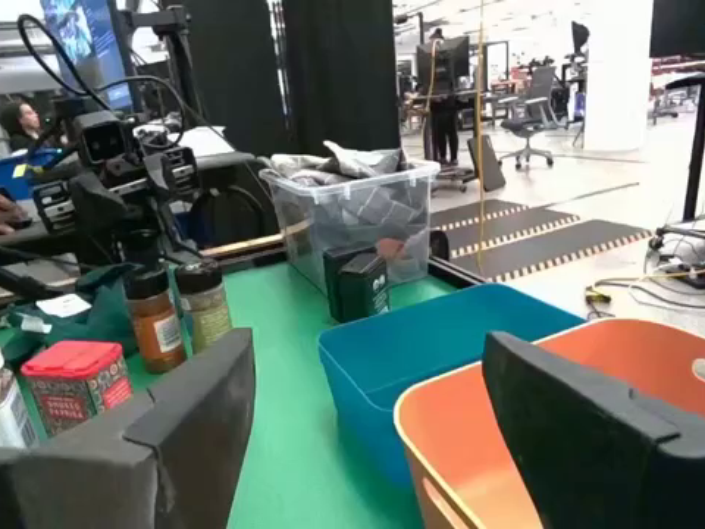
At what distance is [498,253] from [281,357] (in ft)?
9.428

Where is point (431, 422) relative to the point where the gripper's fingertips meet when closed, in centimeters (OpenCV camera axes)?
(4.1, 7.6, 17.9)

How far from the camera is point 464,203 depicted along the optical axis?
450.5cm

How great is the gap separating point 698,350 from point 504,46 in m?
5.540

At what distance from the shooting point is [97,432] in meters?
0.061

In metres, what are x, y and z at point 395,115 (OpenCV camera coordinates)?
(0.197, -0.690, 2.228)

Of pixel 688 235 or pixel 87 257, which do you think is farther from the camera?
pixel 688 235

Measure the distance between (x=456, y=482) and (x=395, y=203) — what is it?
14.08 inches

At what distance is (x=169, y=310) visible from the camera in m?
0.470

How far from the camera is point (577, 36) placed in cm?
524.9

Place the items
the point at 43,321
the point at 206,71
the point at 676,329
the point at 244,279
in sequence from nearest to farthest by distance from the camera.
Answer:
1. the point at 676,329
2. the point at 43,321
3. the point at 244,279
4. the point at 206,71

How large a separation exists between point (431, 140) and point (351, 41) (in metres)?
2.848

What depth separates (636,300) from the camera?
2.416m

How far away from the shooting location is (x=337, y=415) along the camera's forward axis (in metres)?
0.397

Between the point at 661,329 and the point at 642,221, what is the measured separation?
147.35 inches

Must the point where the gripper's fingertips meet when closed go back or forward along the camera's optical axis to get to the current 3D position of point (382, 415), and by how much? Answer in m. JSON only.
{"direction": "forward", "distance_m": 0.181}

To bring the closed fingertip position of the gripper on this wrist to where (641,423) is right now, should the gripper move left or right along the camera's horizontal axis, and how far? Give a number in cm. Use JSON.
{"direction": "right", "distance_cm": 3.2}

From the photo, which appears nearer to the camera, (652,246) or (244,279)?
(244,279)

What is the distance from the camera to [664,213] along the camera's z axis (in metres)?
3.582

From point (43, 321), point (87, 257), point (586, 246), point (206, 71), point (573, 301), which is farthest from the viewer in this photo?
point (586, 246)

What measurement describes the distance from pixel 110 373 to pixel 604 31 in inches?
238.93

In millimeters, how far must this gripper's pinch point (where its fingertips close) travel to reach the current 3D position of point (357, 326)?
292

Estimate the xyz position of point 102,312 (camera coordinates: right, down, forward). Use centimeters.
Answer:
(-27.7, 5.3, 51.3)

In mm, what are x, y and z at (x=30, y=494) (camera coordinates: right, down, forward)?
(-27, 20, 39)

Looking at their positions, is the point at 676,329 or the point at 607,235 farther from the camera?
the point at 607,235

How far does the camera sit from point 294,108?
91.72 inches

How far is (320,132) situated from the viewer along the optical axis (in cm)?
231.0
